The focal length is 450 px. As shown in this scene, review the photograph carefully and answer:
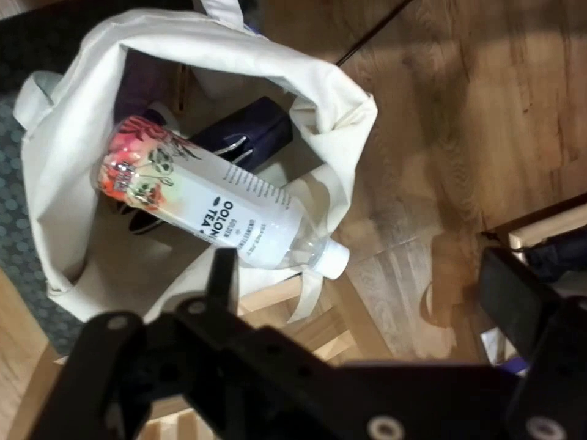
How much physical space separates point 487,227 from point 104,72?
4.110 ft

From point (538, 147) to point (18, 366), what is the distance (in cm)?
151.4

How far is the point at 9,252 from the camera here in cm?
54.6

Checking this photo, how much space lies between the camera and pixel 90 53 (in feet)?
0.893

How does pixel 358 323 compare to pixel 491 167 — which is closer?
pixel 358 323

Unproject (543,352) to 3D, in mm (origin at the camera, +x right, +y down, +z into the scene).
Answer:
(51, 27, 94)

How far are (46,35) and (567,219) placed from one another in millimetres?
1211

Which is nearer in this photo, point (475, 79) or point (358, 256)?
point (475, 79)

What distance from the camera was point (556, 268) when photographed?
1.125 metres

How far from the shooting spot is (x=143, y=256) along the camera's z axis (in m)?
0.452

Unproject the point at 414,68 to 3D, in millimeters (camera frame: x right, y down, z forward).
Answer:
(295, -373, 1112)

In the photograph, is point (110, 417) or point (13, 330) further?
point (13, 330)

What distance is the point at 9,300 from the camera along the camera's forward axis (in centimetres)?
107.7

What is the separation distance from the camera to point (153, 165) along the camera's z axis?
1.074 feet

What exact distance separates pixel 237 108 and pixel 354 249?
83.1 cm

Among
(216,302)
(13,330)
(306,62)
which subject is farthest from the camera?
(13,330)

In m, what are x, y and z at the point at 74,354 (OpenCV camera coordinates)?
(-0.047, 0.029, 0.094)

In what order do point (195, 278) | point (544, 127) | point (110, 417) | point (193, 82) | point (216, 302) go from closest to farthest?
point (110, 417) → point (216, 302) → point (195, 278) → point (193, 82) → point (544, 127)

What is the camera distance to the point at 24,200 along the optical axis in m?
0.519

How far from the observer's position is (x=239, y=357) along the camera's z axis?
0.089 metres

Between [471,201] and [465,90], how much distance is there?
30.9cm

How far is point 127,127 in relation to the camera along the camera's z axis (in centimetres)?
32.7

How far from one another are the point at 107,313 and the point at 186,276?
276 mm
